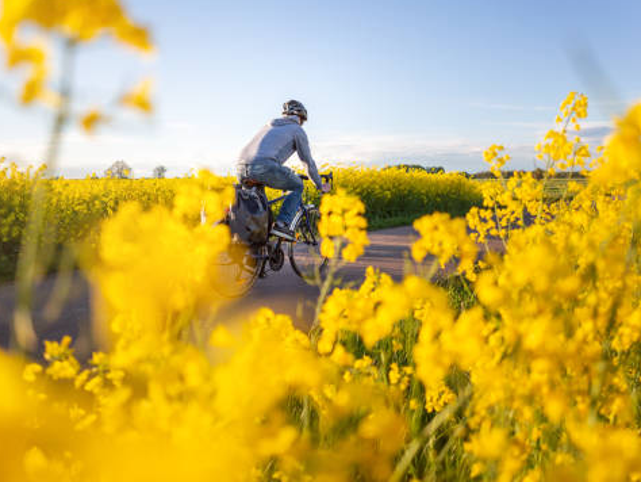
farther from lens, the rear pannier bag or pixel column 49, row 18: The rear pannier bag.
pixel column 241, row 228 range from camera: 4.88 m.
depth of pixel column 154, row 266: 2.14 m.
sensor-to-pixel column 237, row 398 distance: 1.76 m.
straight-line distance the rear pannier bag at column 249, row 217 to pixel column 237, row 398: 3.20 m.
